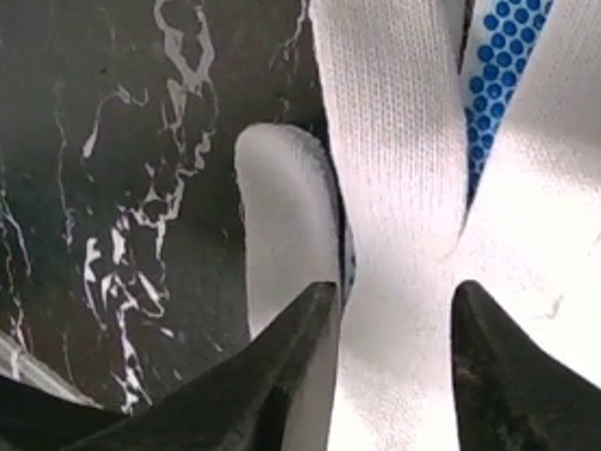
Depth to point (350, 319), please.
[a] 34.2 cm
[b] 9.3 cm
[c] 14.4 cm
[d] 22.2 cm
d
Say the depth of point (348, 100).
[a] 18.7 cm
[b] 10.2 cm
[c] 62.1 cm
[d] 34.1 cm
a
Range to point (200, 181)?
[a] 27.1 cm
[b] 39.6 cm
a
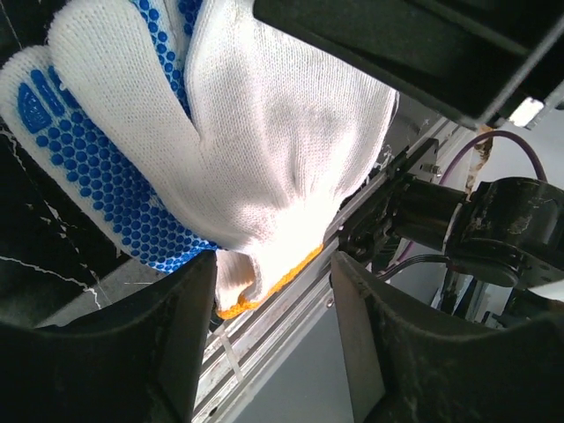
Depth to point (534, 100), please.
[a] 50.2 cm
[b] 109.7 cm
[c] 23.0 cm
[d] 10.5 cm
d
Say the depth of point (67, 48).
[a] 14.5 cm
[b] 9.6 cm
b
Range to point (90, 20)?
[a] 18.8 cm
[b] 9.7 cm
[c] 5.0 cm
b
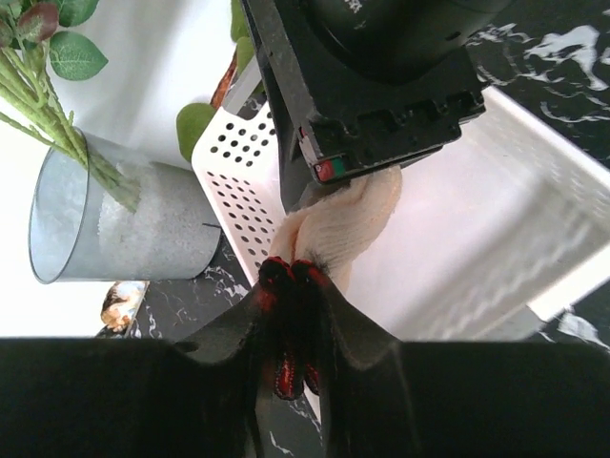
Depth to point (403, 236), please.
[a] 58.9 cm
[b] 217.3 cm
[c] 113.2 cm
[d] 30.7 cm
d
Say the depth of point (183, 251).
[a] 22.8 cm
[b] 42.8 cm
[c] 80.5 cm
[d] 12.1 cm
b
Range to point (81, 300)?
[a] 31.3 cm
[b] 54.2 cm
b
